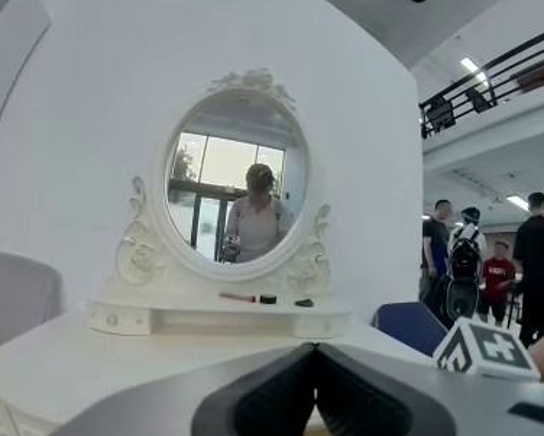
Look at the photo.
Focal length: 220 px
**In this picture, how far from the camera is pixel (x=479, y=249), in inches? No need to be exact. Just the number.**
56

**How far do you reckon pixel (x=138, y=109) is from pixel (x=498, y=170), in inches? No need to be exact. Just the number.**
160

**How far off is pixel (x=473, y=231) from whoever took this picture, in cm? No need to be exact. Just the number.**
150

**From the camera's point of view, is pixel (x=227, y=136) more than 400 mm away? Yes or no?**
yes

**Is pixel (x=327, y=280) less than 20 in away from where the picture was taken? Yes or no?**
no

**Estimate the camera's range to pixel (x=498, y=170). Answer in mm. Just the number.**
2185

